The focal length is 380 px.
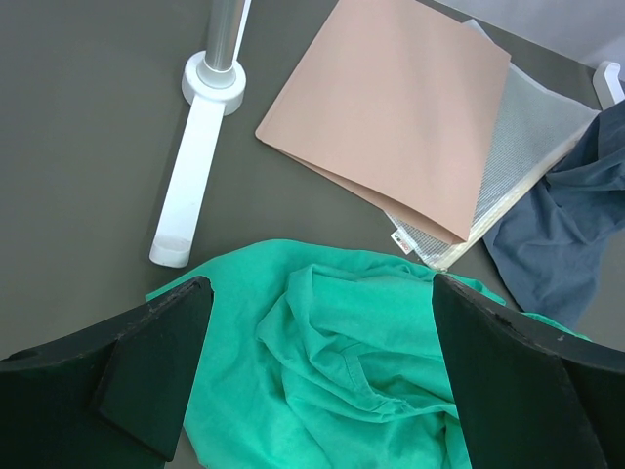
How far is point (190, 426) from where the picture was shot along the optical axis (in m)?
0.267

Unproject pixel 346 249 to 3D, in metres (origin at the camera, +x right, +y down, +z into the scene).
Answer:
(0.028, 0.014, 0.370)

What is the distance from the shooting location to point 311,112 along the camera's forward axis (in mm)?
398

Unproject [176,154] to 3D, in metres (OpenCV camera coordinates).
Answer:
(-0.129, -0.073, 0.347)

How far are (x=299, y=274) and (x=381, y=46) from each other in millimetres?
319

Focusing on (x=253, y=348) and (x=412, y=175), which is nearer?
(x=253, y=348)

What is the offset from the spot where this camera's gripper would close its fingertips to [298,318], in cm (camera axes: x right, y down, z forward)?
(-1.4, 3.9, 12.0)

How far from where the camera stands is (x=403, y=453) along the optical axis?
11.58 inches

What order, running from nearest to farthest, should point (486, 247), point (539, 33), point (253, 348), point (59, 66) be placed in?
point (253, 348) < point (59, 66) < point (486, 247) < point (539, 33)

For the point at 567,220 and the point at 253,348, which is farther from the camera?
the point at 567,220

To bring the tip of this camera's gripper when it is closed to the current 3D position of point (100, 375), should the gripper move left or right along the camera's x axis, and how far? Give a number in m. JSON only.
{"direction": "left", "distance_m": 0.045}

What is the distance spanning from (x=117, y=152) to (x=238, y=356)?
0.675 ft

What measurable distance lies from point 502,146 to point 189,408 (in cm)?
43.9

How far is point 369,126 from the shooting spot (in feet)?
1.338

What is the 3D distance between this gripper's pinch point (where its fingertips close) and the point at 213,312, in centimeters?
16.3

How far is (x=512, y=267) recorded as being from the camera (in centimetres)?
41.0

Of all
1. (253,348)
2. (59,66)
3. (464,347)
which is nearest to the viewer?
(464,347)

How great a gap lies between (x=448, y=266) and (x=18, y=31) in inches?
18.11

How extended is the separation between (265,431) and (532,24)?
64.0 centimetres

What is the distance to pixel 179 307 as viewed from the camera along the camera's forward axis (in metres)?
0.117

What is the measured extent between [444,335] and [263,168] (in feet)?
0.903

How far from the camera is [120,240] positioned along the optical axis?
31.0 cm

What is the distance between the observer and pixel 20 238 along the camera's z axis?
0.948ft

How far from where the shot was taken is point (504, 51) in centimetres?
51.7

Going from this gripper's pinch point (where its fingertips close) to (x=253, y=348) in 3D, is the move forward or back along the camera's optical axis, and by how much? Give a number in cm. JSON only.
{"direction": "forward", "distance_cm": 13.2}

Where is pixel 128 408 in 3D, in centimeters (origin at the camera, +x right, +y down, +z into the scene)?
(-4.4, 4.0, 8.8)

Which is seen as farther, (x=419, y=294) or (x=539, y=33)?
(x=539, y=33)
